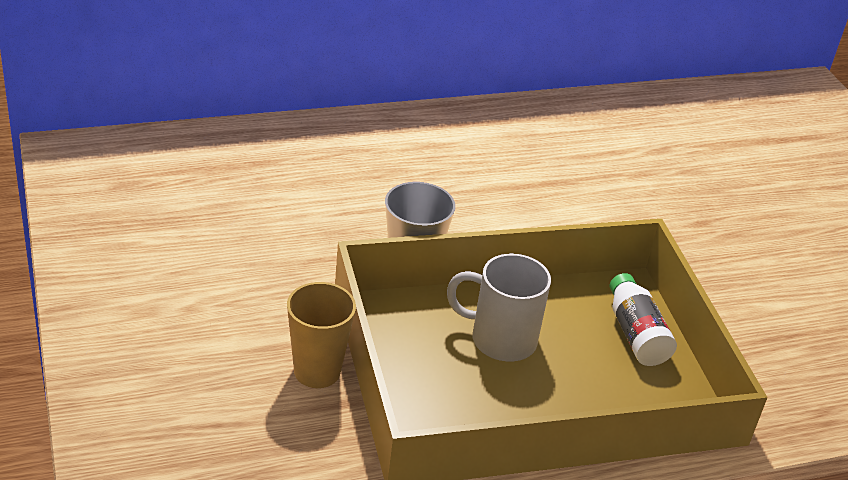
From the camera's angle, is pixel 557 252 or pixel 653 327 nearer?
pixel 653 327

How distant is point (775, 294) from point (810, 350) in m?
0.10

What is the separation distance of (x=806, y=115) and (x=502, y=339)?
75.6 cm

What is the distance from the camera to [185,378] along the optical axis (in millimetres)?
1356

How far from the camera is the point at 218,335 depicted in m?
1.41

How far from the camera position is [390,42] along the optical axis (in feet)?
5.73

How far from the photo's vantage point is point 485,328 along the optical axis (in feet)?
4.62

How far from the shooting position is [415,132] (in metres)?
1.76

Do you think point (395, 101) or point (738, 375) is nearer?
point (738, 375)

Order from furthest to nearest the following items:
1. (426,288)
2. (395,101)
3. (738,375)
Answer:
(395,101), (426,288), (738,375)

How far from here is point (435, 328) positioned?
57.14 inches

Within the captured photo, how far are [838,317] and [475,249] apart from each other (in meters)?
0.46

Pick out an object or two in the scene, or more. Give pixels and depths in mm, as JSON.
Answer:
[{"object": "cup", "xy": [318, 343], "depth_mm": 1310}, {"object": "mug", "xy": [504, 314], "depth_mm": 1379}]

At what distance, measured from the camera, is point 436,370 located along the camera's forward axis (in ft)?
4.59

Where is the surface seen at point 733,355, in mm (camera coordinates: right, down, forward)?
(334, 125, 1365)

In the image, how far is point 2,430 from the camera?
221.5 centimetres

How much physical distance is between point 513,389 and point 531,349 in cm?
6.0

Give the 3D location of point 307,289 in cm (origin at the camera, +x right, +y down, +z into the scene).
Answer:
(-12.4, 5.3, 134.5)
